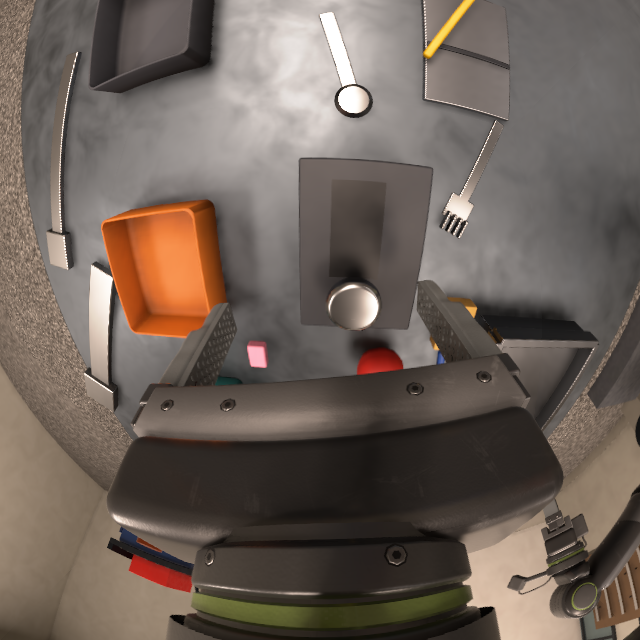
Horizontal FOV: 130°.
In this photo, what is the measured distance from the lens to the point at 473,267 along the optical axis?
0.273m

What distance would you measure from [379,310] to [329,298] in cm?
3.4

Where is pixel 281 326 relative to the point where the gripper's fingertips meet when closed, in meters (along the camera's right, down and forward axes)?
(-0.048, 0.016, 0.167)

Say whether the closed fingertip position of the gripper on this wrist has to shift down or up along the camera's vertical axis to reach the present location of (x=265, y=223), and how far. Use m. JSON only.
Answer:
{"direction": "up", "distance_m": 0.087}

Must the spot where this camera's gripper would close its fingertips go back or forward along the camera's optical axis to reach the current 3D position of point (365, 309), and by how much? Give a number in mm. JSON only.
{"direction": "forward", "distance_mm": 21}

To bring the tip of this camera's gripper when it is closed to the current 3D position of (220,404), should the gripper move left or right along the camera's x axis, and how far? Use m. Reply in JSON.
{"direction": "left", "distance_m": 0.030}

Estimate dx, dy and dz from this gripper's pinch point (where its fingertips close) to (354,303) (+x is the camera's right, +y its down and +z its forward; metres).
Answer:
(0.020, -0.002, 0.019)

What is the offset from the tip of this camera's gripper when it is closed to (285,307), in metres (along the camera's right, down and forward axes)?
(-0.041, -0.006, 0.152)

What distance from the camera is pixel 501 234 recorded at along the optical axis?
0.819 feet

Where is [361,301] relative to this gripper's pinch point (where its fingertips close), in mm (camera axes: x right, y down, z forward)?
(25, -4, 18)

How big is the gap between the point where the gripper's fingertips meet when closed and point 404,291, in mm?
78

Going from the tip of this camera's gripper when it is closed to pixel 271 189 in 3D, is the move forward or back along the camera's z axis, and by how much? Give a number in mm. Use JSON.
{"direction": "forward", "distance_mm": 83}

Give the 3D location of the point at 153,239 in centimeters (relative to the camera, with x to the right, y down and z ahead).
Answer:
(-18.8, -9.1, 27.1)

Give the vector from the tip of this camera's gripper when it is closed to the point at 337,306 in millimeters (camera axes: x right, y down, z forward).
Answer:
(9, -1, 21)

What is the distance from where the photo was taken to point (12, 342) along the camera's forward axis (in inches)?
68.26

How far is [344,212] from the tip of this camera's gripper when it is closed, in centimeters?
6.8

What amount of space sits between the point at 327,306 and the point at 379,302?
34 mm

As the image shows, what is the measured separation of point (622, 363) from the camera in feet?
3.933

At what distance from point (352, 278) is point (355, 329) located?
36 mm

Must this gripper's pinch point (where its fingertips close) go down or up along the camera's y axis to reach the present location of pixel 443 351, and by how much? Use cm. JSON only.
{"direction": "down", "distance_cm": 2.3}
